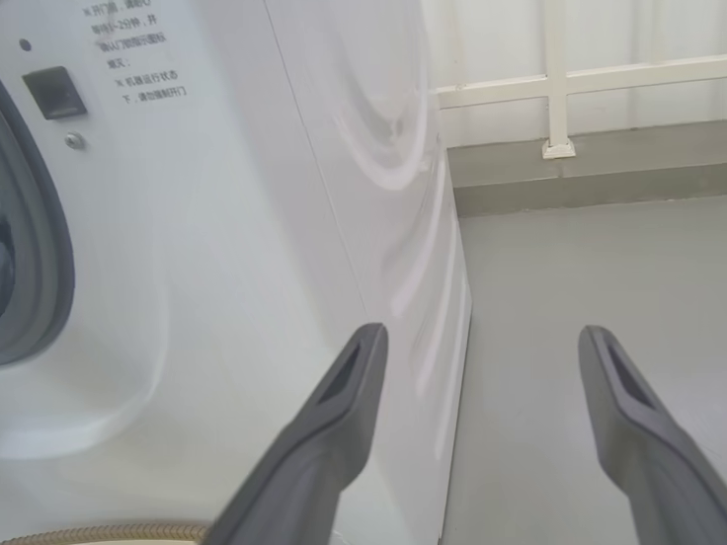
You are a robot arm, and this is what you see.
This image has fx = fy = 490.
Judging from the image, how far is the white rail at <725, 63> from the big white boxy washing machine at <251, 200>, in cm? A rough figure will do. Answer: about 108 cm
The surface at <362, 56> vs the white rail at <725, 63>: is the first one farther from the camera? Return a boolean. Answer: false
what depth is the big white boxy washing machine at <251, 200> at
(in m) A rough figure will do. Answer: about 0.24 m
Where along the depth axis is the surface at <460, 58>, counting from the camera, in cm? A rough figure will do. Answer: about 108 cm
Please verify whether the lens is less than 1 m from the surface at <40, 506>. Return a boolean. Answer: true
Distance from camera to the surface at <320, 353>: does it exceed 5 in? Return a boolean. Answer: true
